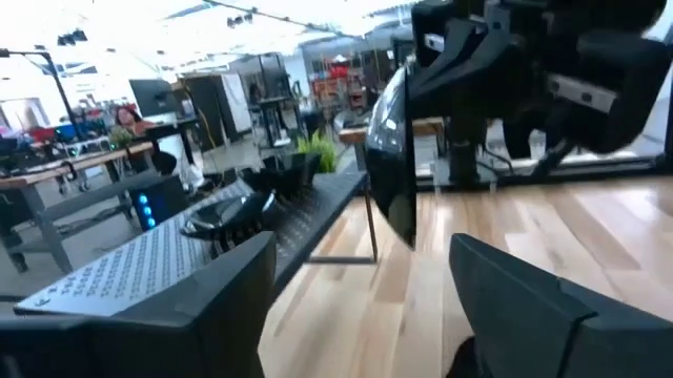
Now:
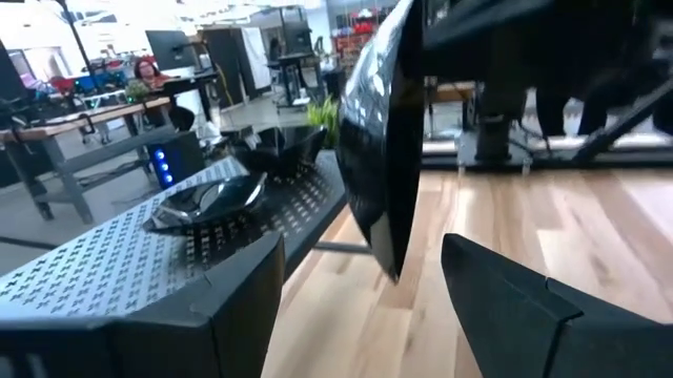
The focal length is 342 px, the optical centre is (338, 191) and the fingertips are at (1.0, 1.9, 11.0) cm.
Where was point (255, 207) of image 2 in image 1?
[264, 221]
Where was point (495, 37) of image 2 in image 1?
[455, 88]
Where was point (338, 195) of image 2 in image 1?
[333, 208]
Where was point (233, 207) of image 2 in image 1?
[254, 213]
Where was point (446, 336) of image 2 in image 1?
[433, 319]
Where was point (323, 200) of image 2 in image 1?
[319, 214]
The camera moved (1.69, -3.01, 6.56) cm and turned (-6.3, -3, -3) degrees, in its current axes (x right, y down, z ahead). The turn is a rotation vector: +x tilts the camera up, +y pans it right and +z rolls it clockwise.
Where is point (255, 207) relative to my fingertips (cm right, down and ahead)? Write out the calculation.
Same point in image 1: (264, 221)
Lens distortion: small
Corrected for the turn = (264, 221) rotated by (6.3, 3, 3) degrees = (282, 180)
Parallax in x = 282 - 255 = 27 px
Pixels from centre = 282 - 338 = -56 px
Depth = (focal length * move right - pixels from centre * move ahead) / parallax = (342 * 1.69 - (-56) * 6.56) / 27 = (577.98 - (-367.36)) / 27 = 945.34 / 27 = 35.0 cm
Right of the camera = (x - centre x) * depth / focal length = (255 - 338) * 35.0 / 342 = -8.5 cm
Down from the camera = (y - centre y) * depth / focal length = (207 - 191) * 35.0 / 342 = 1.6 cm
Offset = (right, down, depth) - fingertips = (-8.5, 1.6, 35.0) - (1.0, 1.9, 11.0) = (-9.5, -0.3, 24.0) cm
Would the fingertips close on that exact spot? no
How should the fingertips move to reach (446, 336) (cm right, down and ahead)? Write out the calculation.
Same point in image 1: (433, 319)
Lens distortion: small
Corrected for the turn = (433, 319) rotated by (6.3, 3, 3) degrees = (443, 284)
Parallax in y = 284 - 336 = -52 px
Pixels from centre = 284 - 191 = 93 px
Depth = (focal length * move down - pixels from centre * move ahead) / parallax = (342 * (-3.01) - 93 * 6.56) / (-52) = (-1029.42 - 610.08) / (-52) = -1639.5 / (-52) = 31.5 cm
Right of the camera: about 10.0 cm
Down from the camera: about 13.5 cm
Offset = (right, down, depth) - fingertips = (10.0, 13.5, 31.5) - (1.0, 1.9, 11.0) = (9.0, 11.6, 20.5) cm
Would the fingertips close on that exact spot? no
